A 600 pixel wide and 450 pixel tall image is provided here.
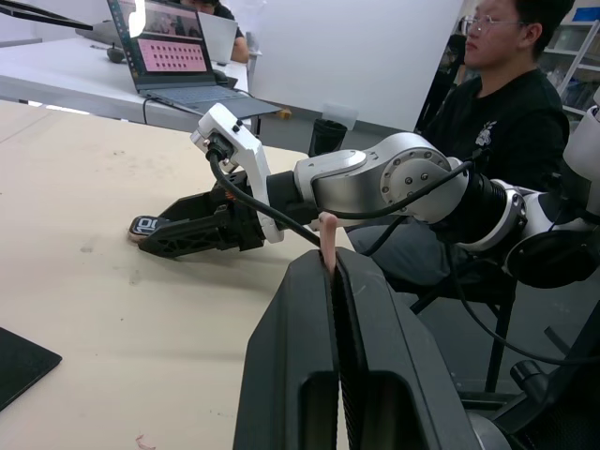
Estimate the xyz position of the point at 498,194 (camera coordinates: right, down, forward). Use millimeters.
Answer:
(171, -27, 310)

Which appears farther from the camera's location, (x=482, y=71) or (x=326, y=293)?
(x=482, y=71)

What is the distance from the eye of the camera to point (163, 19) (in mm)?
963

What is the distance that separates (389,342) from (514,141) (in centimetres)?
96.4

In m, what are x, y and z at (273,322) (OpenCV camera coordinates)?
(-0.004, 0.018, 0.069)

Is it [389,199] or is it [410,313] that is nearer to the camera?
[410,313]

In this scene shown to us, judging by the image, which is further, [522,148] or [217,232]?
[522,148]

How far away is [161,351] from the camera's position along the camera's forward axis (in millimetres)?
227

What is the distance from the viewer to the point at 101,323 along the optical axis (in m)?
0.235

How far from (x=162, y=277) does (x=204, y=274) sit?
33 mm

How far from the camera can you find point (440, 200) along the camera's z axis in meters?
0.301

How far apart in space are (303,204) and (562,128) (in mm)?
834

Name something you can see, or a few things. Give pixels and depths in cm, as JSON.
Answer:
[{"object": "open laptop", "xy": [173, 61], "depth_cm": 97.1}]

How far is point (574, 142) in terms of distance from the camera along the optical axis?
267 millimetres

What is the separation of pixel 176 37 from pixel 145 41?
4.54 inches

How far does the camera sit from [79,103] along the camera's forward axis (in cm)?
82.0

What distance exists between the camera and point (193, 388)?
210 millimetres

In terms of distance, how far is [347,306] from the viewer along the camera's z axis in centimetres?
7.1
